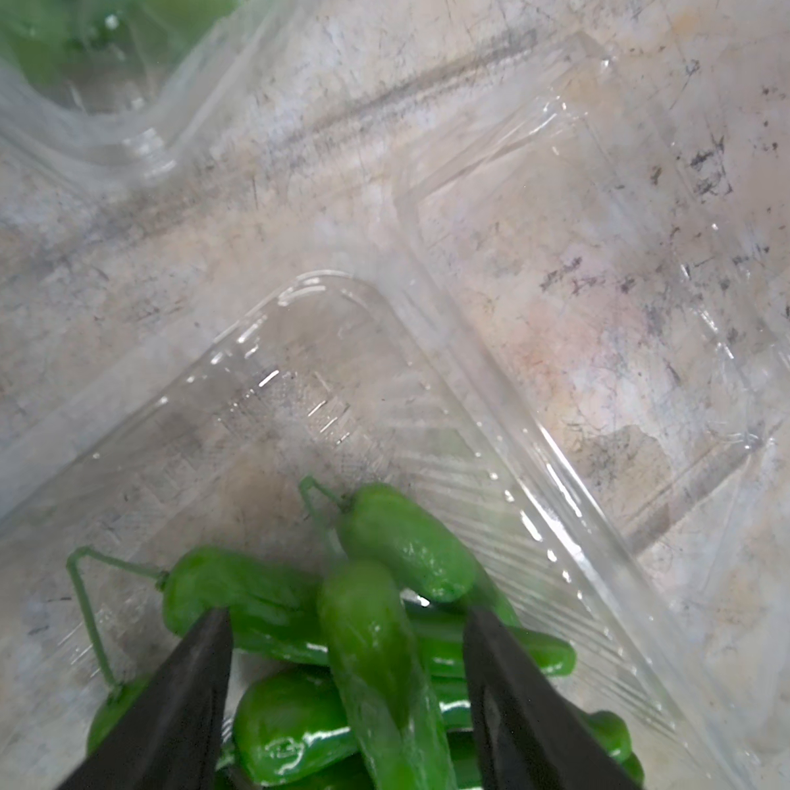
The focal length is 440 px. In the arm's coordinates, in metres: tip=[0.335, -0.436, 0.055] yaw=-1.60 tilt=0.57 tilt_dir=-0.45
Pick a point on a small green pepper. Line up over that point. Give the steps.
Small green pepper: pixel (376, 667)
Spot straight below the gripper: (351, 636)
Offset right in the image ≈ 0.005 m
Offset up in the image ≈ -0.006 m
Image right, in the arm's axes = (cos(yaw), sin(yaw)) = (cos(-1.60), sin(-1.60)) = (-0.029, -1.000)
Image up, in the arm's axes = (-sin(yaw), cos(yaw)) = (1.000, -0.029)
Move = offset right × image right + offset up × image up = 0.005 × (-0.029, -1.000) + (-0.006) × (1.000, -0.029) = (-0.006, -0.005) m
New position = tip + move = (0.335, -0.436) + (-0.006, -0.005) = (0.329, -0.441) m
Length of the move = √((-0.006)² + (-0.005)²) = 0.008 m
Lined up already (within 0.02 m)? 0.008 < 0.02, so yes
